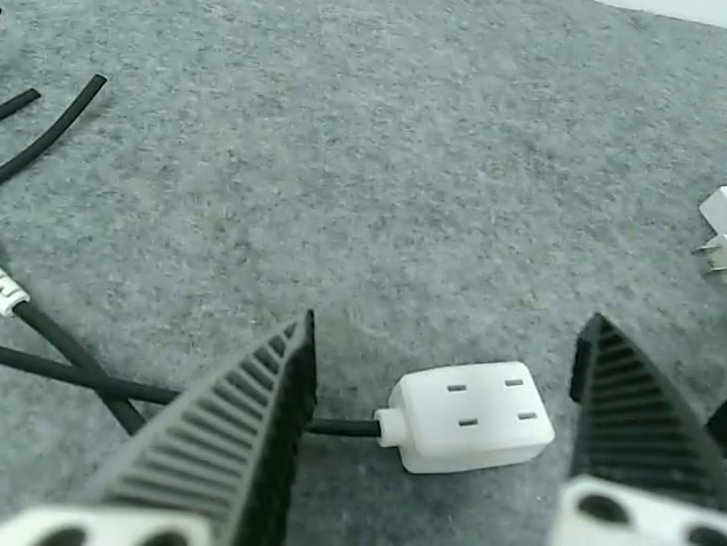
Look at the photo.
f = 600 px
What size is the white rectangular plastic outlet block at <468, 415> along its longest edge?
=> Based on the photo, the length of the white rectangular plastic outlet block at <468, 415> is estimated at 5.4 centimeters.
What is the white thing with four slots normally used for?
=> It is used to plug in electrical devices so they get power.
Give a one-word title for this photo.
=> Gripping
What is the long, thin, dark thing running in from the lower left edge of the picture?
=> A black cable
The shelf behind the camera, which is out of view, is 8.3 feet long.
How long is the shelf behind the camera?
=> 8.3 feet
